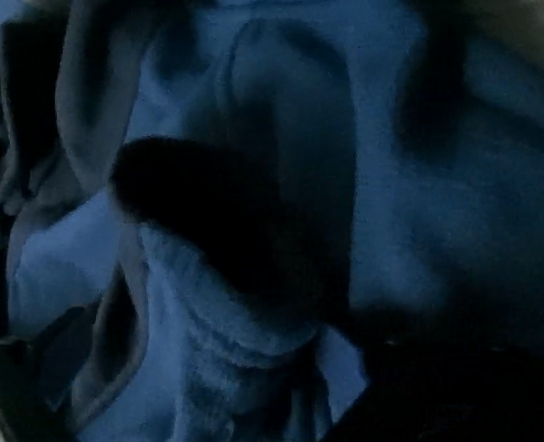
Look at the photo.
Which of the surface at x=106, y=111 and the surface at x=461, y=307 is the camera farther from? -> The surface at x=106, y=111 is deeper.
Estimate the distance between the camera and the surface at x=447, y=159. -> It's 11.9 centimeters away.
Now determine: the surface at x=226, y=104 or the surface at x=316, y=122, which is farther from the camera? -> The surface at x=226, y=104.
